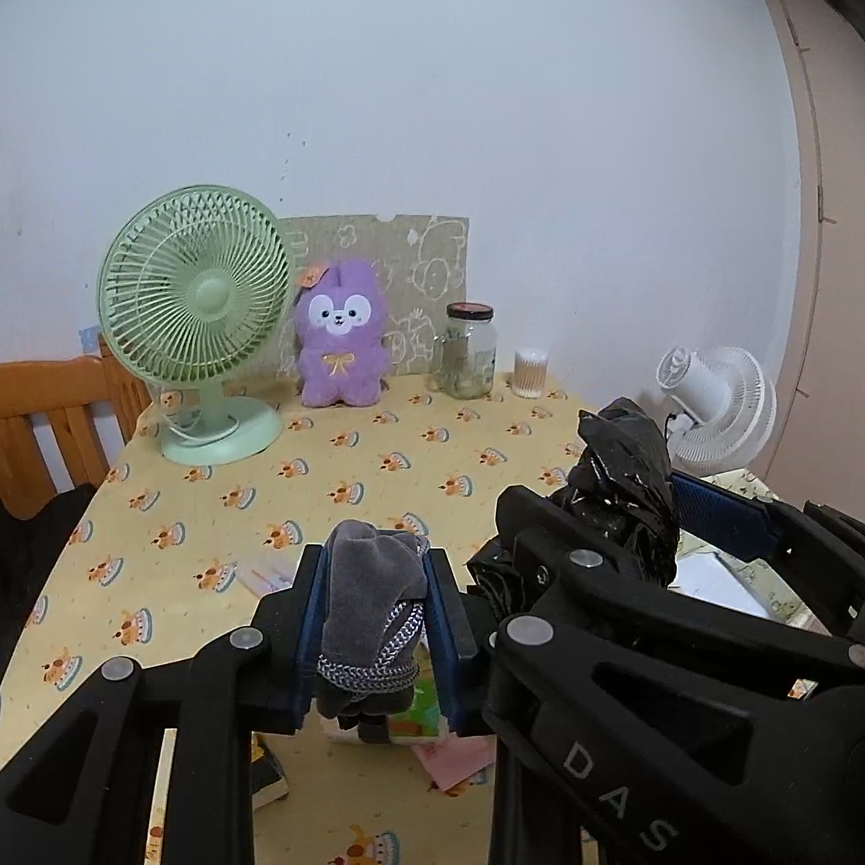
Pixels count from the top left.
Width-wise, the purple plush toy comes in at 126 mm.
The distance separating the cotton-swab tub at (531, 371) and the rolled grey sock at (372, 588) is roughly 620 mm.
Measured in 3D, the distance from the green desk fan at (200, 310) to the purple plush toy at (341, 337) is 254 mm.
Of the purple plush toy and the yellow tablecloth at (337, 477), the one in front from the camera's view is the yellow tablecloth.
